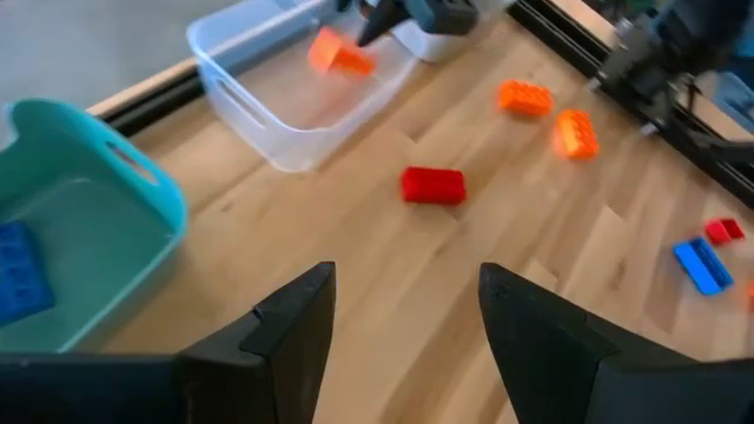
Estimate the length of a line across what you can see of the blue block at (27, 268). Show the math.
Real size ≈ 6.4 cm
Opposite edges: (27, 227), (27, 316)
Size in the image = 316 - 227 = 89 px
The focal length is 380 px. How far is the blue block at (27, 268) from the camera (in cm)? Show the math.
Distance from the camera = focal length × real size / size in the image = 380 × 6.4 / 89 = 27.3 cm
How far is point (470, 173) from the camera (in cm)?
44.0
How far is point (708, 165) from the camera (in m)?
0.573
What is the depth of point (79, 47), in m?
1.245
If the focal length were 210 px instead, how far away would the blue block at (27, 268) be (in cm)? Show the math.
Distance from the camera = focal length × real size / size in the image = 210 × 6.4 / 89 = 15.1 cm
